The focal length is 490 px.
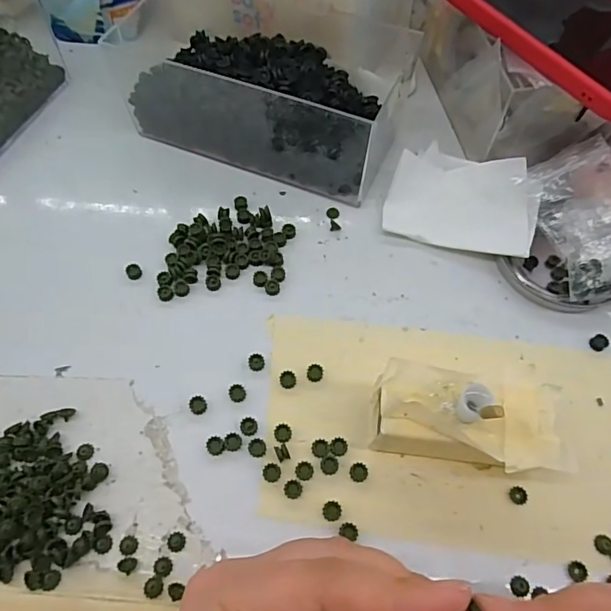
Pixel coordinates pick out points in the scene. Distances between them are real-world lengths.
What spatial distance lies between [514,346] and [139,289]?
0.22 metres

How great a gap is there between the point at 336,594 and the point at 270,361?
0.14 m

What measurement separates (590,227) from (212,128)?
0.24 meters

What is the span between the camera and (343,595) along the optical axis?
5.85 inches

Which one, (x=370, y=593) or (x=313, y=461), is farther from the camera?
(x=313, y=461)

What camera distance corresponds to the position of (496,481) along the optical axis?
24.1 centimetres

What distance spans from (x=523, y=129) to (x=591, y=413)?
174 mm

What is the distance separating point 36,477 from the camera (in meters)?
0.23

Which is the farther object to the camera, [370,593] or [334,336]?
[334,336]

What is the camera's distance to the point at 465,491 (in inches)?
9.40

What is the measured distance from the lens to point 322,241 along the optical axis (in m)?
0.31

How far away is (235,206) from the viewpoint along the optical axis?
0.32 m

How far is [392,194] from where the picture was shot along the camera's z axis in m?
0.32

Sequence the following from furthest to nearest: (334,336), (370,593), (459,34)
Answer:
(459,34) > (334,336) > (370,593)

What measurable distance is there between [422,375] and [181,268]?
15.4 centimetres

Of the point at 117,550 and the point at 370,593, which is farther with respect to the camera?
the point at 117,550

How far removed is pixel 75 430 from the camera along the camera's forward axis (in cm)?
25.1

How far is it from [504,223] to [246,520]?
223mm

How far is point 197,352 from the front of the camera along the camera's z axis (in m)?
0.28

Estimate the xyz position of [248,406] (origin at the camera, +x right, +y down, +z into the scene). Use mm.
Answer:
(-30, 53, 258)

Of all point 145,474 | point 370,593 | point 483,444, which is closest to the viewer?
point 370,593

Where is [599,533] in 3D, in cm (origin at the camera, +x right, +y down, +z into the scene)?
(13.7, 10.7, 23.0)

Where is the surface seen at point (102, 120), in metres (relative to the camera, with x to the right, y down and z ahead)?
(-0.150, -0.137, 0.363)
